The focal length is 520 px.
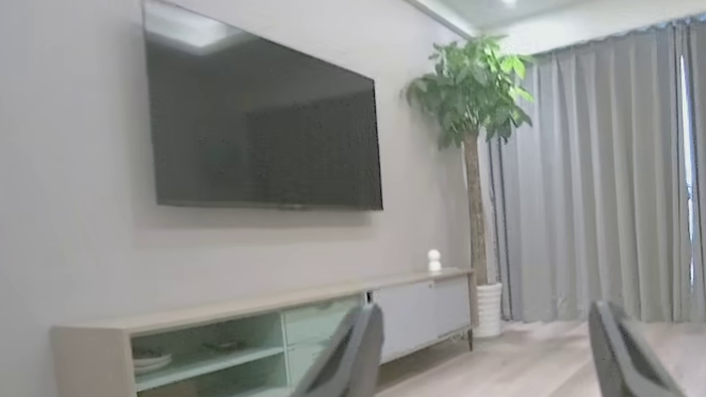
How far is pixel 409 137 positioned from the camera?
333.3 cm

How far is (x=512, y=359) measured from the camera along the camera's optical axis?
266.1cm

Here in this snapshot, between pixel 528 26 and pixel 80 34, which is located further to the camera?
pixel 528 26

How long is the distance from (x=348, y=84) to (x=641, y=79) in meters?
2.079

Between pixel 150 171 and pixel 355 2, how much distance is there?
156.3cm

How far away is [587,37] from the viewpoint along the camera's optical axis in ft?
11.912

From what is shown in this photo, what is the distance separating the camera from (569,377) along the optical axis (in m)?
2.156

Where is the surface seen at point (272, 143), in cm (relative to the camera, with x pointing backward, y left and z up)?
(-239.2, 32.3, 22.4)

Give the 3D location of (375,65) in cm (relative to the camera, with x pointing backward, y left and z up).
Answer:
(-315.5, -14.2, 75.1)

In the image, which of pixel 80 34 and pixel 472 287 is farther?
pixel 472 287

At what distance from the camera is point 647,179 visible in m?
3.314

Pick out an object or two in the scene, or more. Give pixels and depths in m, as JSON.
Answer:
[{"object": "TV cabinet", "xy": [247, 360], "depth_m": 1.859}]

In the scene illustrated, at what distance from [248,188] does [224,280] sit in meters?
0.385

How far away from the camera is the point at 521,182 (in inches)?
154.85

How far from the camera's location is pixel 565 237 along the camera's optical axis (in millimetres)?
3666

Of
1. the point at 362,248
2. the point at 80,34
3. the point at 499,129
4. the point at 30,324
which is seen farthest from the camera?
the point at 499,129

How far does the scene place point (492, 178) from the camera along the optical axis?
4089 mm

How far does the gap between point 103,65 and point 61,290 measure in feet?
2.519
